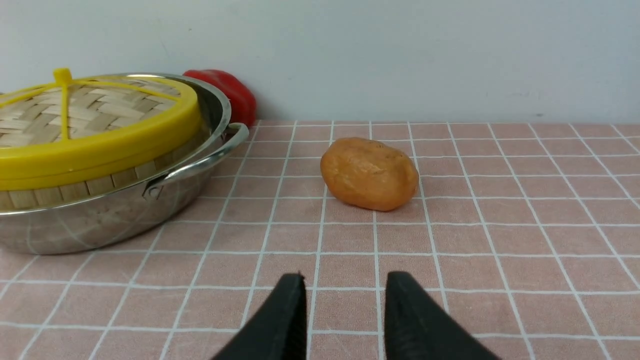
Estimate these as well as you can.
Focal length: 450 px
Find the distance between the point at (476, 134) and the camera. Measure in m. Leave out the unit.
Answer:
0.545
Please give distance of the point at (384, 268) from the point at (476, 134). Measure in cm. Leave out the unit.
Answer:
26.0
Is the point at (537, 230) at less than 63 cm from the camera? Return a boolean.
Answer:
true
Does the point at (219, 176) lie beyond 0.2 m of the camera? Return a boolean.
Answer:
true
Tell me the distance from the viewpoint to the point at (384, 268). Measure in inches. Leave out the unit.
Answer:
14.2
